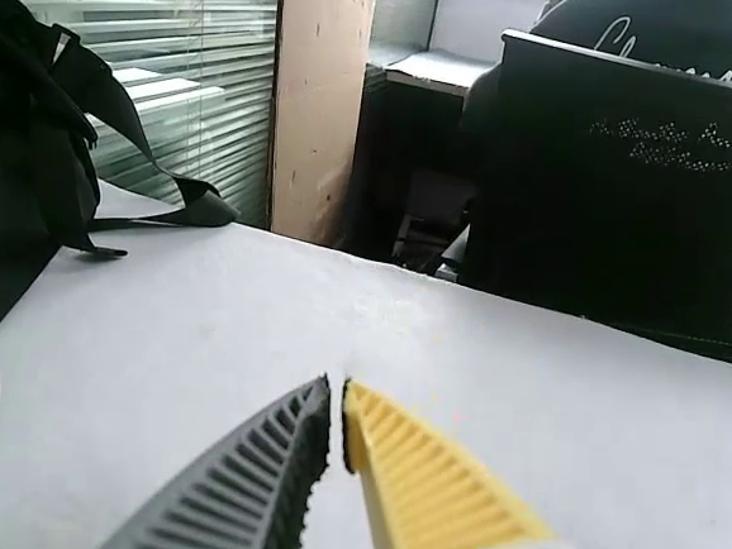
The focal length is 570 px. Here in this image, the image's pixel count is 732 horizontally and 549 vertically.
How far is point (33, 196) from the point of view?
0.414 m

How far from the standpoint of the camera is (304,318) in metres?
0.422

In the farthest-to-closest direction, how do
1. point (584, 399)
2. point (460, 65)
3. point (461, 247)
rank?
point (460, 65) → point (461, 247) → point (584, 399)

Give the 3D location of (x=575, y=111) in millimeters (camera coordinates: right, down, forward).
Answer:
(185, -143, 502)

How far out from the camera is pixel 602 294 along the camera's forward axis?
0.615 meters

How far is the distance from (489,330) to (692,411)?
0.482 ft

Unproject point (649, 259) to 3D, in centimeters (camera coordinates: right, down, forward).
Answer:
(28.5, -1.5, 57.4)

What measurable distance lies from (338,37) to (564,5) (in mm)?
517

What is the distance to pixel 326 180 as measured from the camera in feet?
4.477

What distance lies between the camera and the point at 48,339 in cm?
35.8

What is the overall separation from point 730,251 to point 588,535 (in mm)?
380

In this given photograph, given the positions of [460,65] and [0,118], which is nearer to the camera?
[0,118]

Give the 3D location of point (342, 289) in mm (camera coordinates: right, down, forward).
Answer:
(-19, 12, 466)

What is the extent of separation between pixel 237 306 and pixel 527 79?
0.318 m

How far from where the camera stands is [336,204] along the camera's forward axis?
149.4 centimetres

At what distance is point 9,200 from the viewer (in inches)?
15.64

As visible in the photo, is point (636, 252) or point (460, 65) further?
point (460, 65)

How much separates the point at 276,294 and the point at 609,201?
333 mm

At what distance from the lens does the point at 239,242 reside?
1.673 ft

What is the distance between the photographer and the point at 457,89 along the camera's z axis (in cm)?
154.4

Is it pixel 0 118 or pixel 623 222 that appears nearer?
pixel 0 118

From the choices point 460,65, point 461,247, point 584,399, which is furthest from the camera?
point 460,65

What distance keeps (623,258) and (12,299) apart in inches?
21.13
